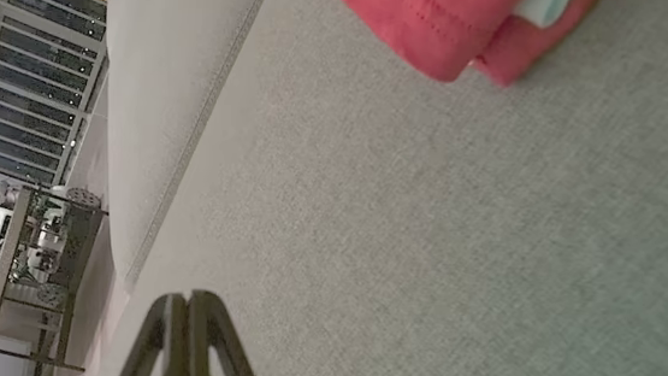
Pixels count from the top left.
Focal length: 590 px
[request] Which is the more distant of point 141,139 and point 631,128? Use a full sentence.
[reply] Of point 141,139 and point 631,128, the camera is farther from point 141,139.
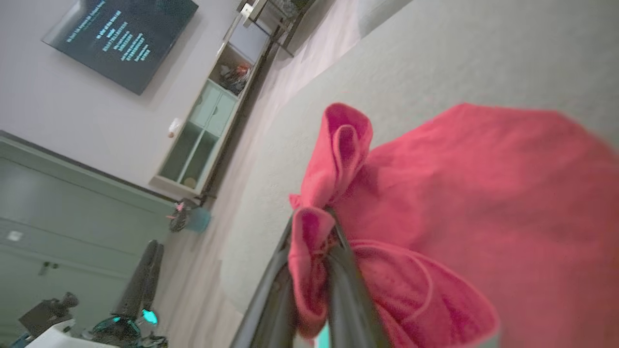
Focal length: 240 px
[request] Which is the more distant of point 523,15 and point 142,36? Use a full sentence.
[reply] Of point 523,15 and point 142,36, the camera is farther from point 142,36.
